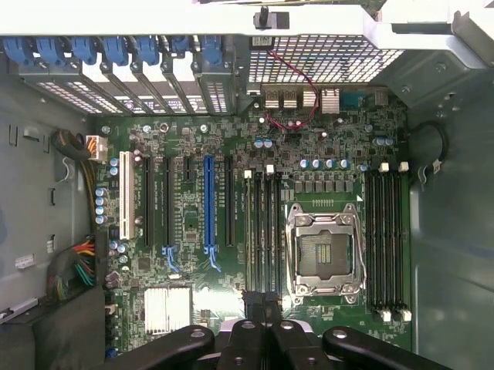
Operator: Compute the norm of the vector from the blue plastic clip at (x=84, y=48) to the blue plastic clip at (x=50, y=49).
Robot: roughly 0.8 inches
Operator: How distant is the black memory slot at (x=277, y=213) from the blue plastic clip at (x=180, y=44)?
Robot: roughly 7.1 inches
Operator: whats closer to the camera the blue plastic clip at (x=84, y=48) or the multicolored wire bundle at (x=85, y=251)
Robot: the blue plastic clip
